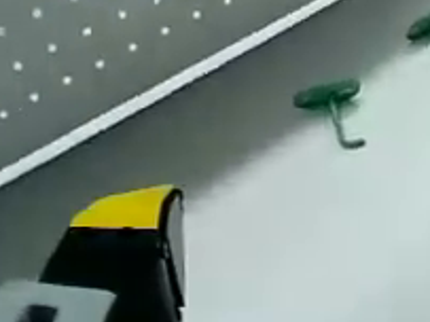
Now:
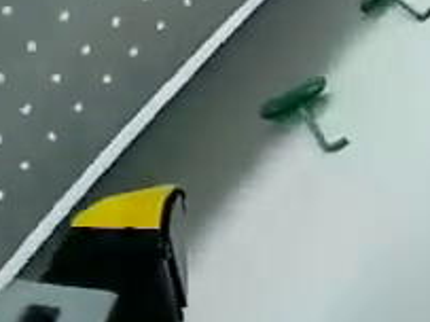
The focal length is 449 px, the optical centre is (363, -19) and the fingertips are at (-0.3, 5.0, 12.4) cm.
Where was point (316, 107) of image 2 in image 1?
[345, 108]
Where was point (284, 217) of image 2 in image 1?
[292, 193]
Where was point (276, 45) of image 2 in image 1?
[321, 49]
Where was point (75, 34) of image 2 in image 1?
out of view
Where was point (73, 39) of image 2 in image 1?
[114, 2]
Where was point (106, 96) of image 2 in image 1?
[130, 62]
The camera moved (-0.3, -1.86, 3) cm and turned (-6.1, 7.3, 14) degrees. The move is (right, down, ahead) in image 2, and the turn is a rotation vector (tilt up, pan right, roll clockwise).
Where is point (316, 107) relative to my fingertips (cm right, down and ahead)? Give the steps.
Same point in image 1: (345, 108)
Lens distortion: small
Corrected for the turn = (345, 108) rotated by (6.1, -7.3, -14) degrees = (314, 66)
Parallax in y = 66 - 107 = -41 px
Pixels from centre = 66 - (-19) = 85 px
Depth = (focal length × move down - pixels from centre × move ahead) / parallax = (449 × (-1.86) - 85 × 3) / (-41) = (-835.14 - 255) / (-41) = -1090.14 / (-41) = 26.6 cm
Right of the camera ≈ -2.9 cm
Down from the camera ≈ 7.7 cm
Offset = (right, down, depth) - fingertips = (-2.9, 7.7, 26.6) - (-0.3, 5.0, 12.4) = (-2.6, 2.7, 14.2) cm
Would closing now pinch that exact spot? no
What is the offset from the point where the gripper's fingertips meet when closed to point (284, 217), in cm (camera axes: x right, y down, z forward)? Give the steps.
Same point in image 1: (292, 193)
Lens distortion: too large to triangulate
Depth by eye ≈ 21.3 cm
Right of the camera ≈ -4.2 cm
Down from the camera ≈ 12.6 cm
Offset = (right, down, depth) - fingertips = (-4.2, 12.6, 21.3) - (-0.3, 5.0, 12.4) = (-3.9, 7.6, 8.9) cm
Would closing now pinch that exact spot? no
